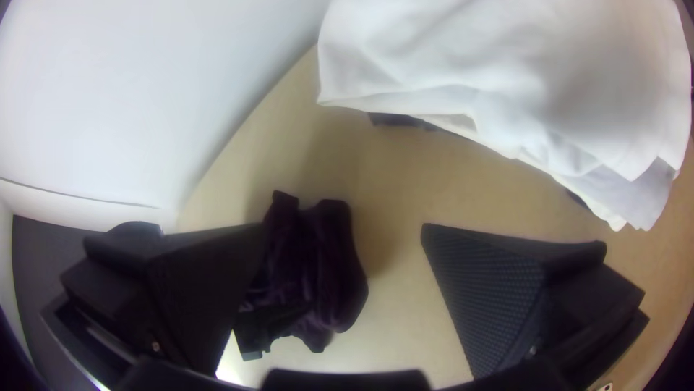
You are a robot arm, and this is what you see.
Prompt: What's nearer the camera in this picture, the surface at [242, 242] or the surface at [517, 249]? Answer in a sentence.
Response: Of the surface at [517, 249] and the surface at [242, 242], the one nearer the lens is the surface at [517, 249].

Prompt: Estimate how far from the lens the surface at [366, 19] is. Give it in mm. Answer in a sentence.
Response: The distance from the camera to the surface at [366, 19] comes out to 141 mm.

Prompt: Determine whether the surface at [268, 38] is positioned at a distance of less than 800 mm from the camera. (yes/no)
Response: yes

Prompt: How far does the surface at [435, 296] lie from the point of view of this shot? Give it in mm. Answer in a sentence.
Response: The surface at [435, 296] has a depth from the camera of 222 mm.

